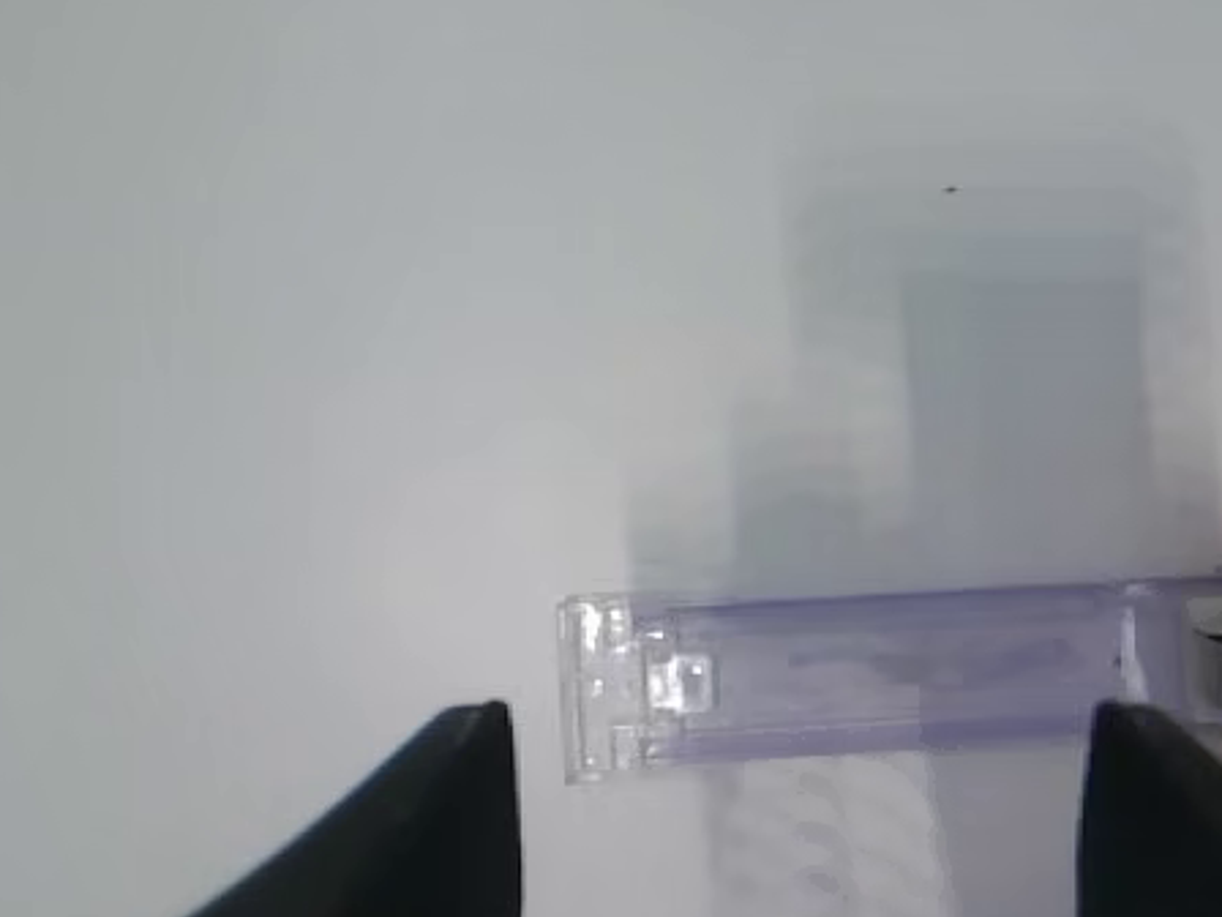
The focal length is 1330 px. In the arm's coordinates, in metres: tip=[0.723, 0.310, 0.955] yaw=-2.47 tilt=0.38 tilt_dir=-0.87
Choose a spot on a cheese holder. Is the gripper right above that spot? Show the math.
Cheese holder: at (871, 675)
Spot straight below the gripper: (797, 583)
Error right in the picture ≈ 0.015 m
Error up in the picture ≈ -0.020 m
Picture right, in the arm's axes = (cos(yaw), sin(yaw)) = (cos(-2.47), sin(-2.47)) = (-0.783, -0.622)
Picture up, in the arm's axes = (-sin(yaw), cos(yaw)) = (0.622, -0.783)
Move = error right · picture right + error up · picture up = 0.015 · (-0.783, -0.622) + (-0.020) · (0.622, -0.783) = (-0.024, 0.006) m
Target = tip + move = (0.723, 0.310) + (-0.024, 0.006) = (0.699, 0.316) m
Length of the move = √((-0.024)² + 0.006²) = 0.025 m
Lined up (within 0.02 m)? 0.025 ≥ 0.02, so no
